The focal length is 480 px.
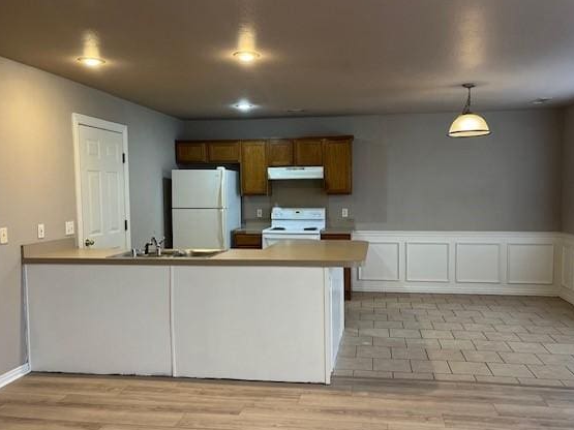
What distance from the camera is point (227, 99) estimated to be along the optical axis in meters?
5.11

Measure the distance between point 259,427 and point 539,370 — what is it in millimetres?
2213

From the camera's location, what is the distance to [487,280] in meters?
6.13

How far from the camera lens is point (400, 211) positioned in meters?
6.29

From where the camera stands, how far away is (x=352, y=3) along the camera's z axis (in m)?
2.44

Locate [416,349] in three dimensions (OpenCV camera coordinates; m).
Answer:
(1.11, 1.16, 4.08)

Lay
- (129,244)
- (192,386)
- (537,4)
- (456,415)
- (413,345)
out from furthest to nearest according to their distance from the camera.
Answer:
1. (129,244)
2. (413,345)
3. (192,386)
4. (456,415)
5. (537,4)

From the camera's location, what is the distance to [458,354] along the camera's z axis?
3.96 m

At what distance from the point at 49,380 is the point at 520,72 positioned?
14.5 ft

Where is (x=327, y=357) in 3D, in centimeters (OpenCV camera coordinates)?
(29, 101, 337)

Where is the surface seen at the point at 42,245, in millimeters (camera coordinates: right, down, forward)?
(-1910, 240, 3824)

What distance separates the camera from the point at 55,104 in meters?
3.99

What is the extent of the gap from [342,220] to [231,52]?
350cm

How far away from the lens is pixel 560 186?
5.92 meters

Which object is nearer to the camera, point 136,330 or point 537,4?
point 537,4

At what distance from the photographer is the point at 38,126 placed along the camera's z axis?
380cm

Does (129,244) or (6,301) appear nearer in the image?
(6,301)

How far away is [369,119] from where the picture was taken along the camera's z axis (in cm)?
627

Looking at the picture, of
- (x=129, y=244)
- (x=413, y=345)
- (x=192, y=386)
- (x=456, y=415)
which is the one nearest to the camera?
(x=456, y=415)

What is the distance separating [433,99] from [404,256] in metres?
2.13

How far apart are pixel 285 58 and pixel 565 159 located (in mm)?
4182

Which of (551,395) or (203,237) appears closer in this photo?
(551,395)

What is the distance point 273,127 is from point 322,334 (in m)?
3.75
